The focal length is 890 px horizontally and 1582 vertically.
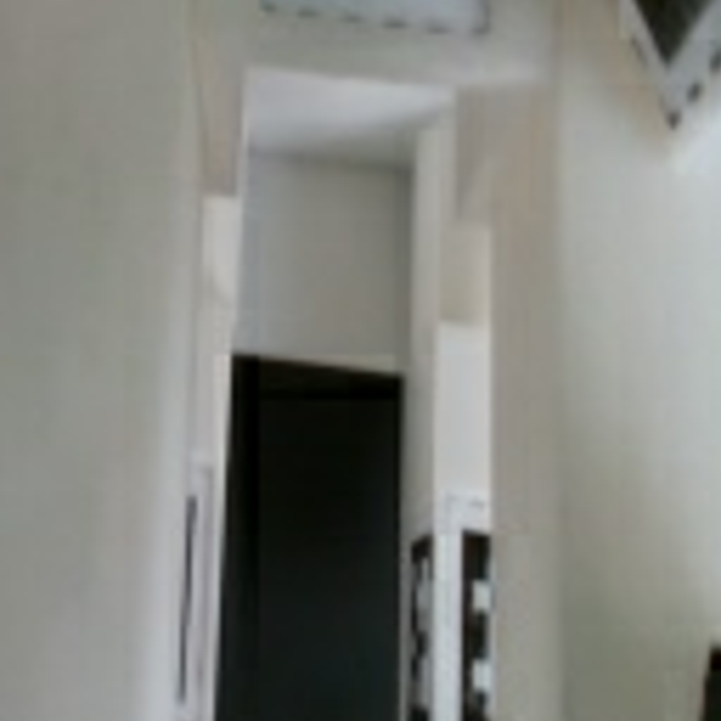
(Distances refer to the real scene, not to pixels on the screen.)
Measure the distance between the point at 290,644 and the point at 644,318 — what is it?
0.427ft

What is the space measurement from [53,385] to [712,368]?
0.068 meters

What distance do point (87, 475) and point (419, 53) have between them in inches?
1.78

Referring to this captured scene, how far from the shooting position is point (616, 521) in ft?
0.309

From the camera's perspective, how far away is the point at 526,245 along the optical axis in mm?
98

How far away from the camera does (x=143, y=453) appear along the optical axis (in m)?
0.084

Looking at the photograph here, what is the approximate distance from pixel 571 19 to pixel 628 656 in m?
0.039

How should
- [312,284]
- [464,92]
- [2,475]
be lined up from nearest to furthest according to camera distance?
[2,475]
[464,92]
[312,284]

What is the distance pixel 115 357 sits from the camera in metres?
0.084

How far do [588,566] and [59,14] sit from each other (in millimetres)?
64

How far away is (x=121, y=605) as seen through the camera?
0.083 m

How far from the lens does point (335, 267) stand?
0.157m

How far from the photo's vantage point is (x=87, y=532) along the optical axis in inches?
3.25

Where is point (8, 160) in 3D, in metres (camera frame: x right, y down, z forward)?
(-0.035, -0.011, 0.085)

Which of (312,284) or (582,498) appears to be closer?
(582,498)

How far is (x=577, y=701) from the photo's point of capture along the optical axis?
8.6 cm

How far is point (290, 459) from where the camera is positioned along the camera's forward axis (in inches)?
8.04

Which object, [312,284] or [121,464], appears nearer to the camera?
[121,464]

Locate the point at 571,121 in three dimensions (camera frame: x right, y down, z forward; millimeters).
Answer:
(23, -15, 100)

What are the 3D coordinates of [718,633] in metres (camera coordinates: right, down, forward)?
(0.035, 0.015, 0.094)

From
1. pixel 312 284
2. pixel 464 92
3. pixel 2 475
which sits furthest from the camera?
pixel 312 284
